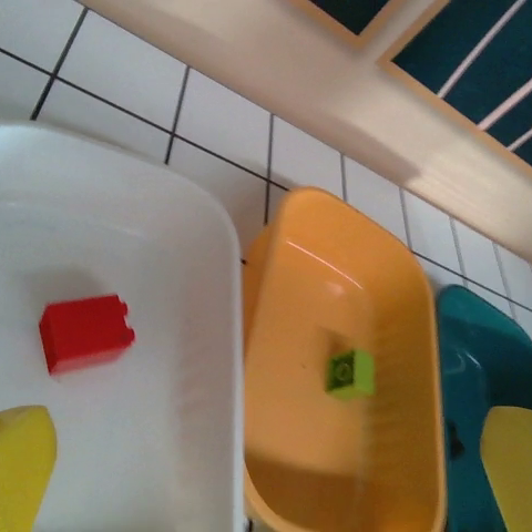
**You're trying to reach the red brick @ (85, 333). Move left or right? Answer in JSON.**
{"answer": "left"}

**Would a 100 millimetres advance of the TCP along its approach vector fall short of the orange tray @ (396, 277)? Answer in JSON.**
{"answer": true}

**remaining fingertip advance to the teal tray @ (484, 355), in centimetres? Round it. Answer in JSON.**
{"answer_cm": 31}

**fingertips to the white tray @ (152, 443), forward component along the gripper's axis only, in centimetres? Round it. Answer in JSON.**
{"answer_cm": 11}

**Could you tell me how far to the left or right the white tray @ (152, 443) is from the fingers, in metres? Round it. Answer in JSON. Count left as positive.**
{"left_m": 0.07}

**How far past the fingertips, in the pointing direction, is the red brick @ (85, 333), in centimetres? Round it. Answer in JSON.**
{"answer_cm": 12}

